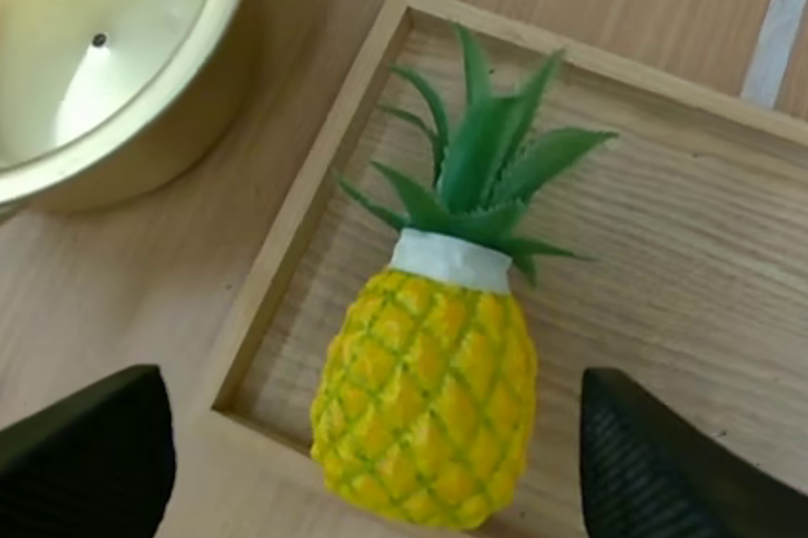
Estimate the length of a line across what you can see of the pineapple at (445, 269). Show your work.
Real span ≈ 11.2 cm
Opposite edges: (381, 514), (492, 93)
Apparent span = √((492 − 381)² + (514 − 93)²) = 435 px
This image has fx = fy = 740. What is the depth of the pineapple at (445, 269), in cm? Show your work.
Distance from the camera = focal length × real span ÷ apparent span = 740 × 11.2 ÷ 435 = 19.1 cm
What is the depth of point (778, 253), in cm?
23.4
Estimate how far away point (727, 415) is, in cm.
22.1
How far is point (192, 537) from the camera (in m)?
0.23
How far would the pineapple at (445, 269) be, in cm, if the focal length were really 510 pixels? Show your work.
Distance from the camera = focal length × real span ÷ apparent span = 510 × 11.2 ÷ 435 = 13.1 cm
